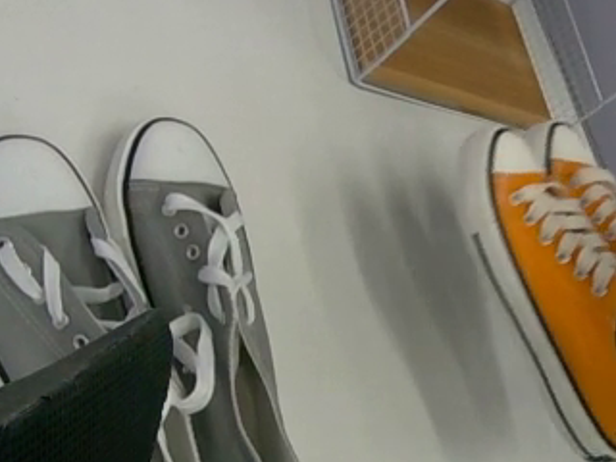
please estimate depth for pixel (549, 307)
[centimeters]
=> 47.6 centimeters
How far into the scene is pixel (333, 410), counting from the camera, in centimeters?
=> 52.7 centimeters
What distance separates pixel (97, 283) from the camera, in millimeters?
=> 410 millimeters
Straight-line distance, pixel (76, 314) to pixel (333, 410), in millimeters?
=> 204 millimeters
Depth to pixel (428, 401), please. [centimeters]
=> 57.9 centimeters
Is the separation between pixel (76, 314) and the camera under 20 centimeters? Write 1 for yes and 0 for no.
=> 0
